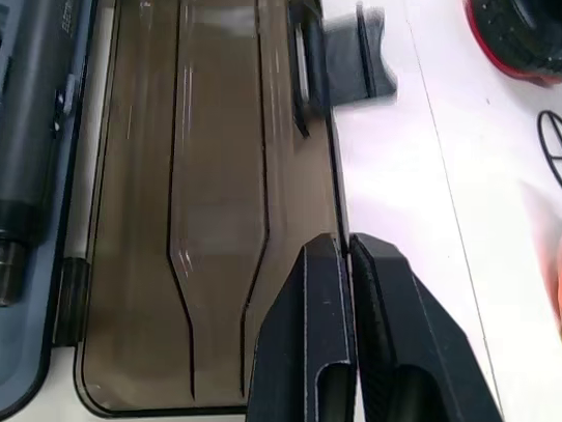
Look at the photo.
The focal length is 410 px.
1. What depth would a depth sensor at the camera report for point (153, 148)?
5.9in
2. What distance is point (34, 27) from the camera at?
5.9in
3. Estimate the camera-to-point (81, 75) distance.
6.1in
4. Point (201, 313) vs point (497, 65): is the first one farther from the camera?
no
